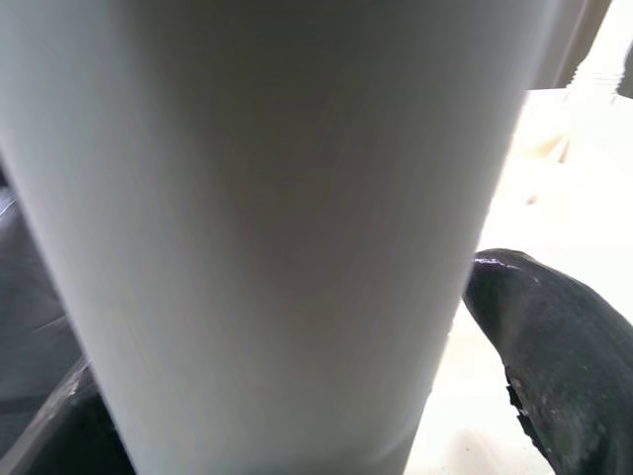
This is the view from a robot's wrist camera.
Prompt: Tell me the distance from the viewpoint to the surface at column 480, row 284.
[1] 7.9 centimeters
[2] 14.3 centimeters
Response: [1]

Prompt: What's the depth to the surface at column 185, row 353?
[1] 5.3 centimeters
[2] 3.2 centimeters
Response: [1]

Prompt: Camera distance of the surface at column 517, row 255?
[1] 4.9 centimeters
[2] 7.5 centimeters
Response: [2]

